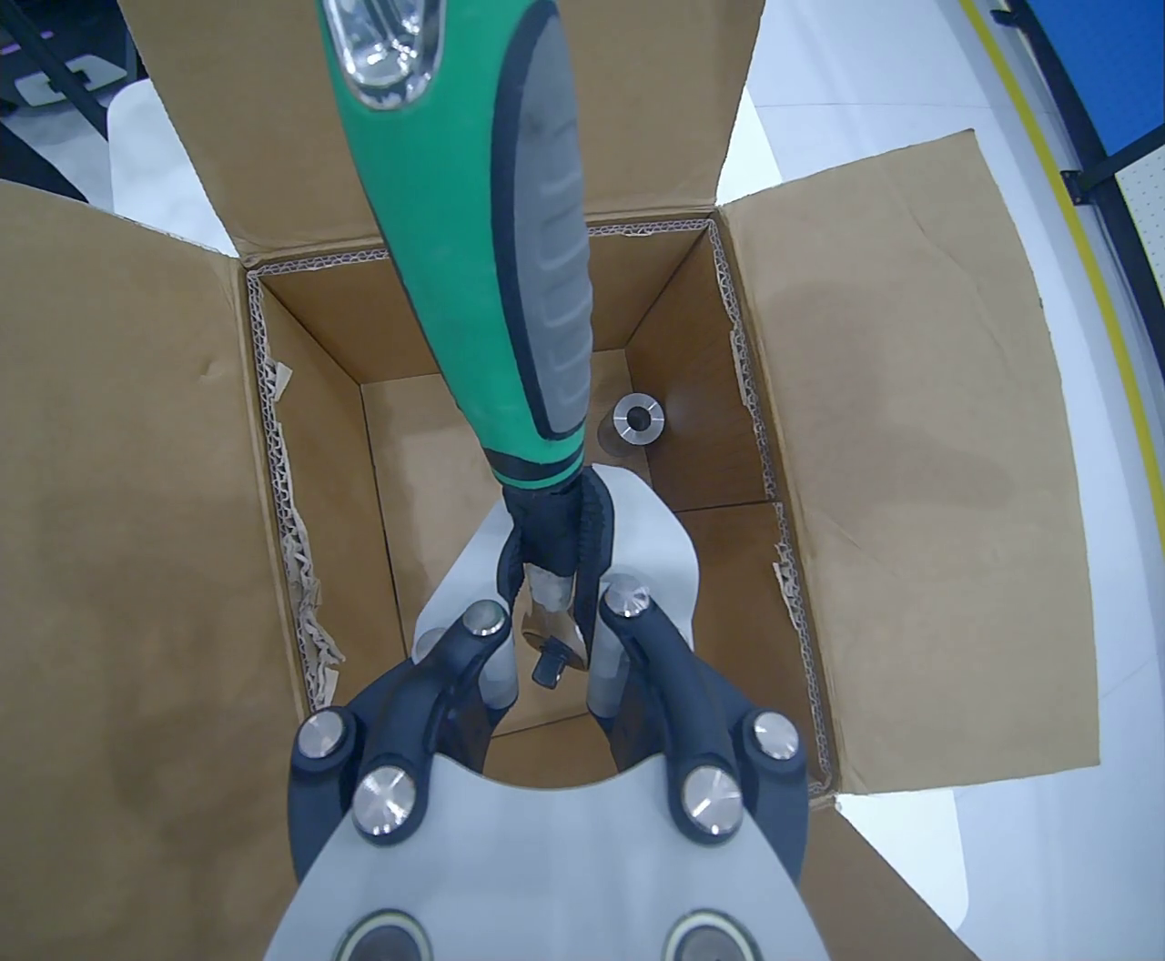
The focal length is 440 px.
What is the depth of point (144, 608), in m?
0.14
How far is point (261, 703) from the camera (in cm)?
16.6
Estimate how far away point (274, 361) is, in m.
0.20
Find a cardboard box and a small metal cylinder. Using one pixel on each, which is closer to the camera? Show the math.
Cardboard box: at (875, 365), depth ≈ 20.0 cm
Small metal cylinder: at (638, 420), depth ≈ 33.6 cm
Comparison: 20.0 < 33.6
Answer: cardboard box
